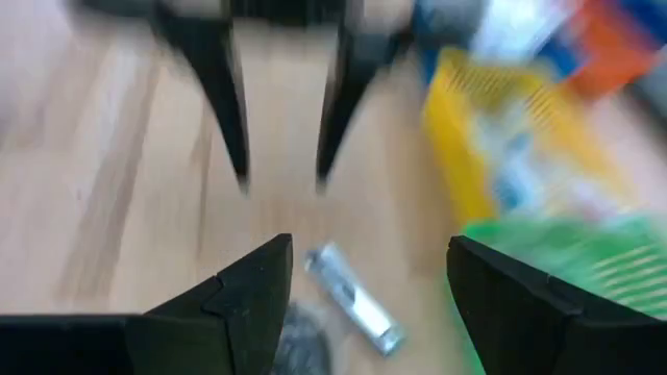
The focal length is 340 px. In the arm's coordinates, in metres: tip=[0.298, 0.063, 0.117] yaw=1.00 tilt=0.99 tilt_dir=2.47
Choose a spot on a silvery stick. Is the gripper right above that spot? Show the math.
Silvery stick: at (353, 297)
Going straight down, the gripper lands at: (321, 333)
Error right in the image ≈ 0.019 m
Error up in the image ≈ 0.022 m
Image right, in the arm's axes = (cos(yaw), sin(yaw)) = (cos(1.00), sin(1.00)) = (0.540, 0.841)
Image up, in the arm's axes = (-sin(yaw), cos(yaw)) = (-0.841, 0.540)
Move = error right × image right + error up × image up = 0.019 × (0.540, 0.841) + 0.022 × (-0.841, 0.540) = (-0.008, 0.028) m
Target = tip + move = (0.298, 0.063) + (-0.008, 0.028) = (0.290, 0.091) m
Length of the move = √((-0.008)² + 0.028²) = 0.029 m
Lined up (within 0.02 m)? 0.029 ≥ 0.02, so no
